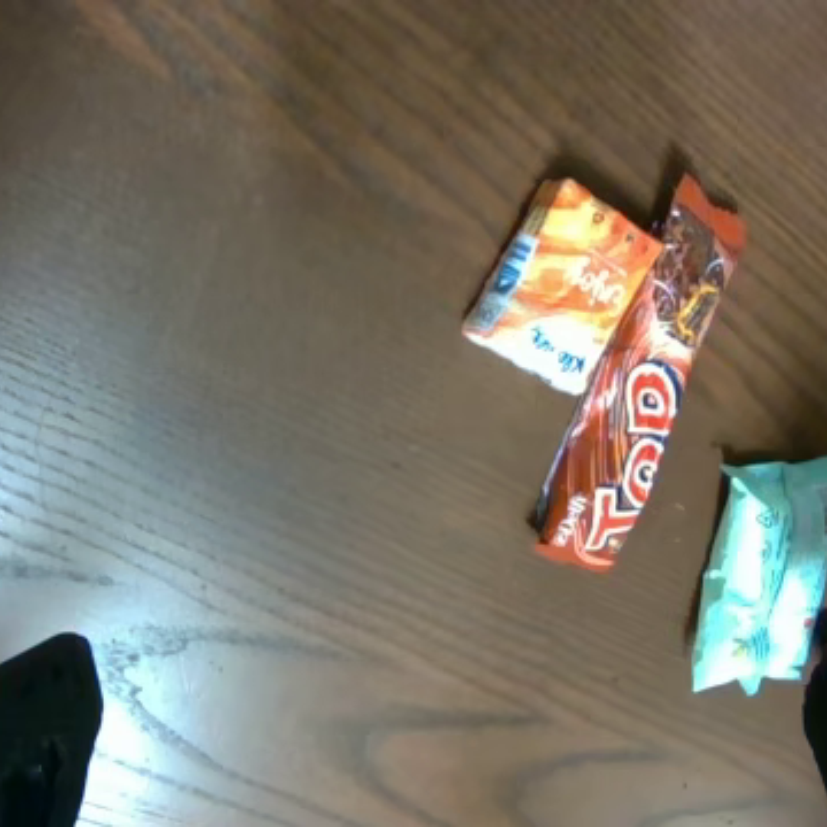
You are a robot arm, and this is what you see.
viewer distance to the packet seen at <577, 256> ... 11.6 inches
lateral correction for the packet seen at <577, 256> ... right
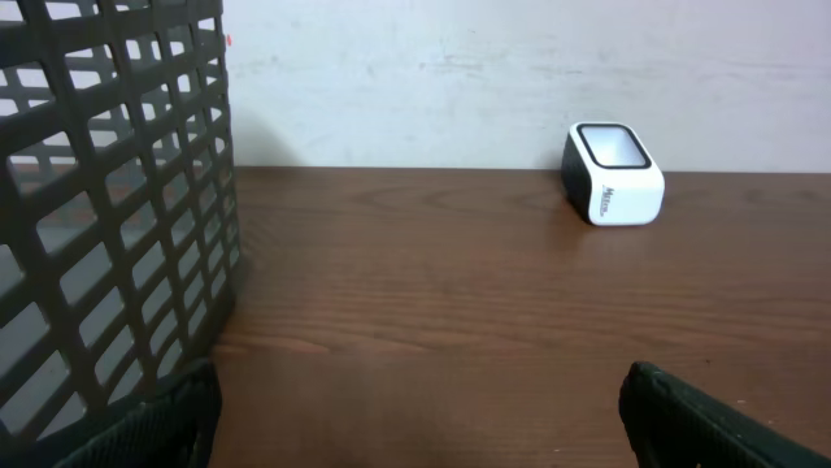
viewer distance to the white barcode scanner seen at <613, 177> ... 18.3 inches
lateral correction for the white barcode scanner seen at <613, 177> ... right
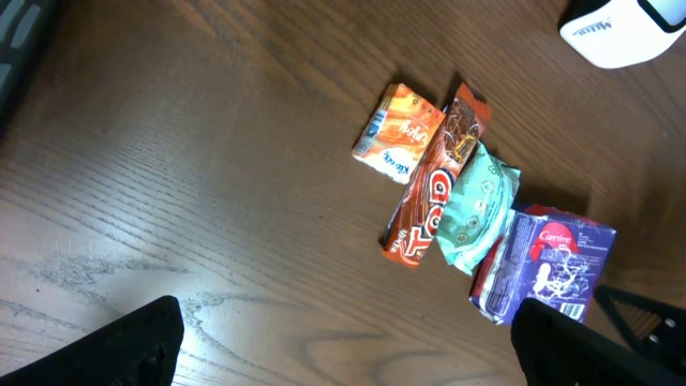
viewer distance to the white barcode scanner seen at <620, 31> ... 12.2 inches
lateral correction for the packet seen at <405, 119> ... right
